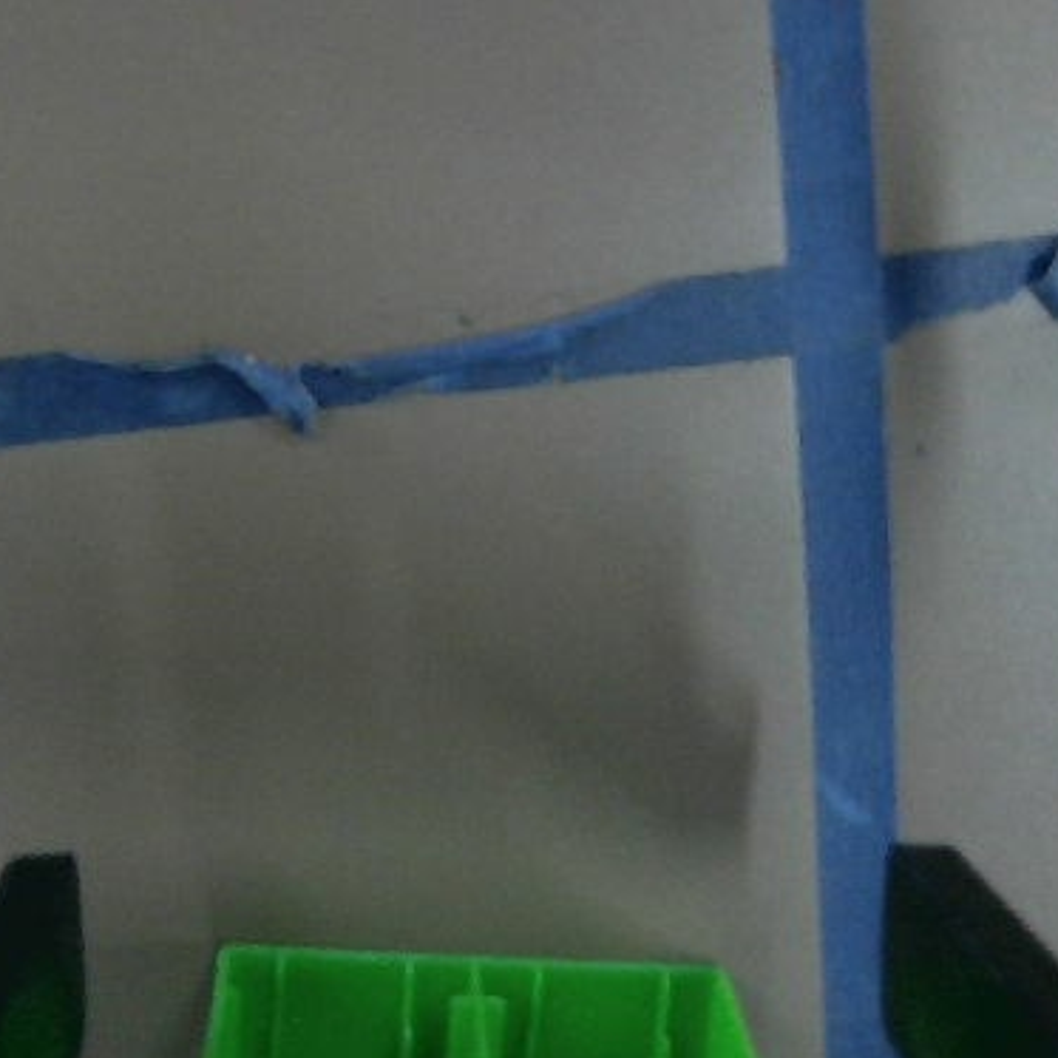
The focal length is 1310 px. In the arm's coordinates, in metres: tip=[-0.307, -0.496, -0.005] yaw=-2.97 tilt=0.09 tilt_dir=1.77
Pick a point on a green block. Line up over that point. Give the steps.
Green block: at (304, 1016)
Spot straight below the gripper: (476, 881)
Error right in the picture ≈ -0.022 m
Error up in the picture ≈ -0.014 m
Picture right, in the arm's axes = (cos(yaw), sin(yaw)) = (cos(-2.97), sin(-2.97)) = (-0.985, -0.171)
Picture up, in the arm's axes = (-sin(yaw), cos(yaw)) = (0.171, -0.985)
Move = error right × picture right + error up × picture up = -0.022 × (-0.985, -0.171) + (-0.014) × (0.171, -0.985) = (0.019, 0.018) m
Goal = tip + move = (-0.307, -0.496) + (0.019, 0.018) = (-0.288, -0.478) m
Length of the move = √(0.019² + 0.018²) = 0.026 m
Lined up to begin with (within 0.02 m)? 0.026 ≥ 0.02, so no
